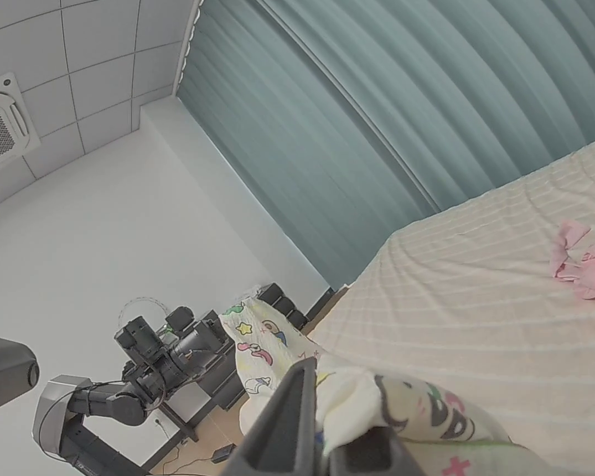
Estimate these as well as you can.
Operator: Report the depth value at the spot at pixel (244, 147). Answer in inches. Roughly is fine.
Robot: 107 in.
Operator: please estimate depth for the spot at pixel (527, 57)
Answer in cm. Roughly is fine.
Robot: 94 cm.
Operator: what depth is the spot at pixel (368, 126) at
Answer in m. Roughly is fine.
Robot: 1.73 m.
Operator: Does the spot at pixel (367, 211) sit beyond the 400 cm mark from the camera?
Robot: No.
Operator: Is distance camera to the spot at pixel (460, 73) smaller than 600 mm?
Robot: No.
